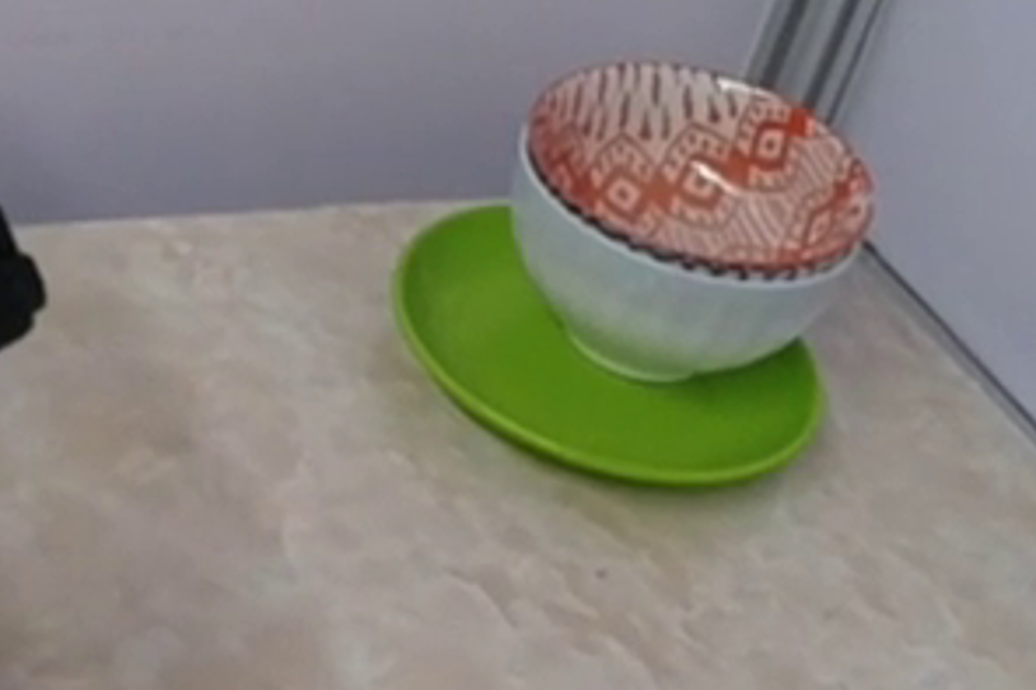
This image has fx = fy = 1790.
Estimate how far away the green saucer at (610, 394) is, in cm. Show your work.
True span ≈ 14.5 cm
Edge pixels: (397, 275), (796, 456)
Span in pixels = √((796 - 397)² + (456 - 275)²) = 438 px
Distance from the camera = focal length · true span / span in pixels = 1790 · 14.5 / 438 = 59.3 cm
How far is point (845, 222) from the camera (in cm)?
57.6
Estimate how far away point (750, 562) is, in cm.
55.1
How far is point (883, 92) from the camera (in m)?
0.74
